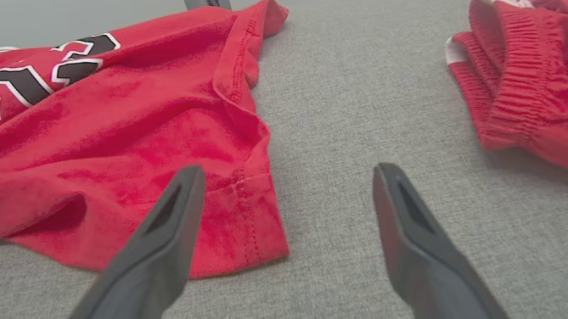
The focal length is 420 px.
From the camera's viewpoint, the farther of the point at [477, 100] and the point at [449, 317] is the point at [477, 100].
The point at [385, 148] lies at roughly 20.9cm from the camera.
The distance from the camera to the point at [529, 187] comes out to 17.9cm.
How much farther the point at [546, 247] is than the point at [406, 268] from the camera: 7.6cm.
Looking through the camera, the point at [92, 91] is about 24.2cm away.
